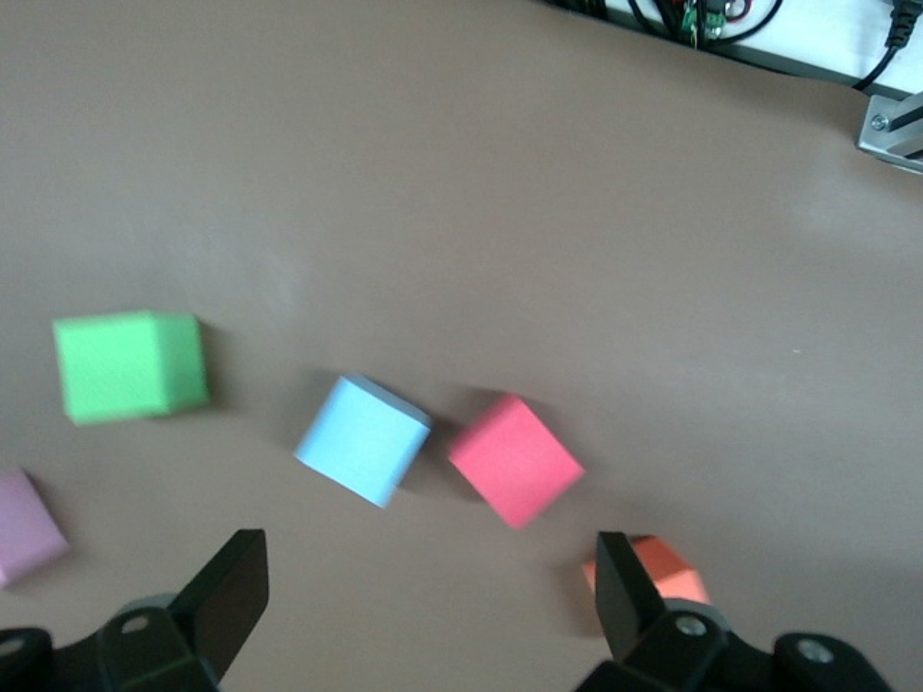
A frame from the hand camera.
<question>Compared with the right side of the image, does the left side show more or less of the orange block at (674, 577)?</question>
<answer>less</answer>
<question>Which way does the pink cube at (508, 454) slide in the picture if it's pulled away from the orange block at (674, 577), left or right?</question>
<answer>left</answer>
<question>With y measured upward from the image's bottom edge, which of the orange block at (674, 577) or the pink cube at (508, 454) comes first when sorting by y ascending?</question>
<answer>the orange block</answer>
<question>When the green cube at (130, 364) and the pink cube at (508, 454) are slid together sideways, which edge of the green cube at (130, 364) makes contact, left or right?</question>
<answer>right</answer>
